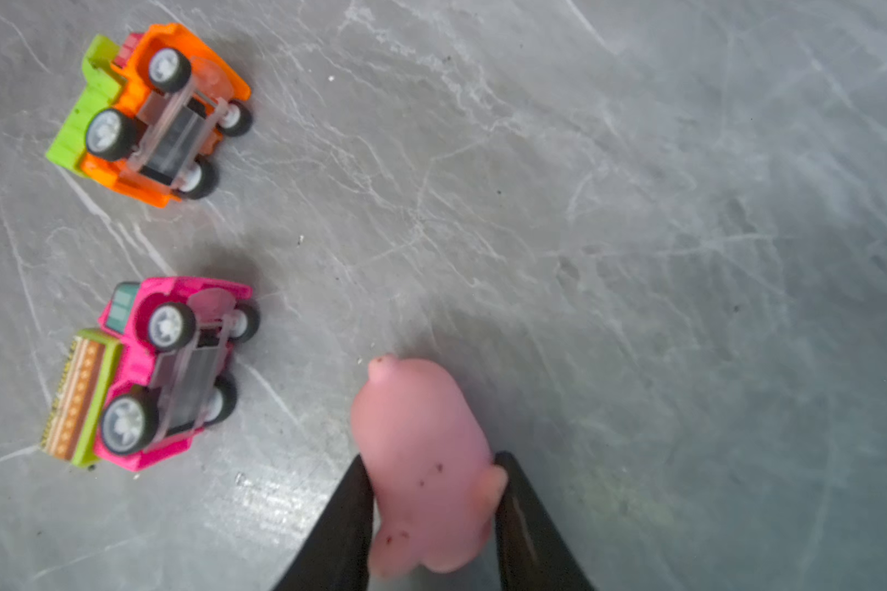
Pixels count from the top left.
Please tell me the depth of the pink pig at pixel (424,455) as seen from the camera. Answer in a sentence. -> The pink pig at pixel (424,455) sits about 8.3 centimetres away.
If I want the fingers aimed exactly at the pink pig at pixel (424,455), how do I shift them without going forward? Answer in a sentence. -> Shift it 0.1 centimetres to the left and 1.3 centimetres up.
